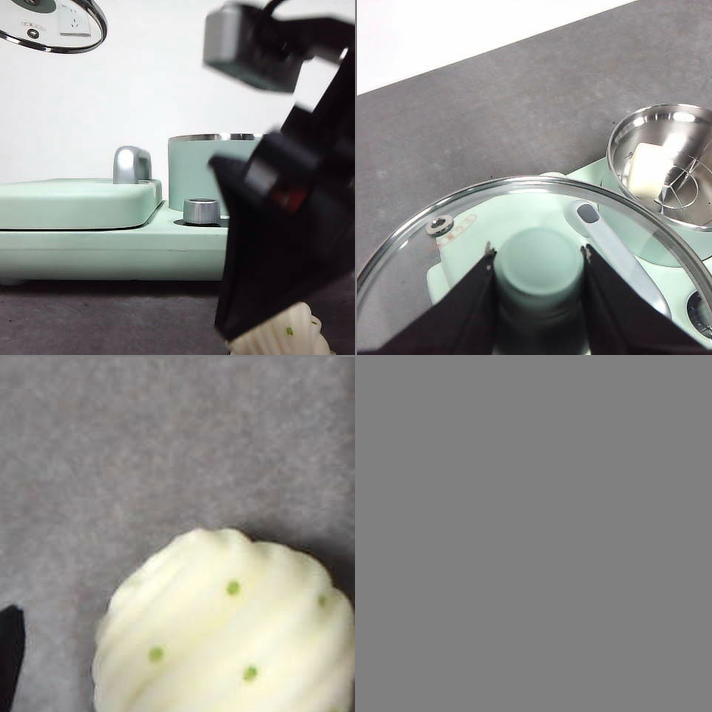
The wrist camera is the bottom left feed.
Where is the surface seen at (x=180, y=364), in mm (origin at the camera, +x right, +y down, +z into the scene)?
(1, -45, 162)

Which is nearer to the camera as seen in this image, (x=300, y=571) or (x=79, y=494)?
(x=300, y=571)

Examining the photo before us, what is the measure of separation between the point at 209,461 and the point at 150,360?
0.032 metres

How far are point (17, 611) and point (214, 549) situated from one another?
0.040 m

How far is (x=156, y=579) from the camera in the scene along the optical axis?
0.128 metres

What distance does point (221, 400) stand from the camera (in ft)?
0.525

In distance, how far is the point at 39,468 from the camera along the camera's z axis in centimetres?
16.3

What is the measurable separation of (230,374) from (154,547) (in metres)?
0.049

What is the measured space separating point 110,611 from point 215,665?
28 millimetres

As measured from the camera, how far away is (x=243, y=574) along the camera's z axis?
0.122m

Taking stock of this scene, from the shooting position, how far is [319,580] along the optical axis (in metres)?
0.125

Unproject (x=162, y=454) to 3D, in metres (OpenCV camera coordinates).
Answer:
(-0.004, -0.021, 0.160)

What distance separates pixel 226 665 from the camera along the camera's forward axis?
0.118 meters

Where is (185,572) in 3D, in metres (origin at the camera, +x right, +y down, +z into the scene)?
(0.002, 0.008, 0.125)

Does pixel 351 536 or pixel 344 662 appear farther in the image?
pixel 351 536

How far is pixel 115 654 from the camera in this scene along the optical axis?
128mm

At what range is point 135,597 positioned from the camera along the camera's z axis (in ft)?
0.424

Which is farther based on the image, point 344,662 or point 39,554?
point 39,554

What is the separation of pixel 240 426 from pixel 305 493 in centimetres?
2.4

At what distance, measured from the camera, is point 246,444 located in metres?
0.158

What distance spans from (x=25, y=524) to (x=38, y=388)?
36 mm
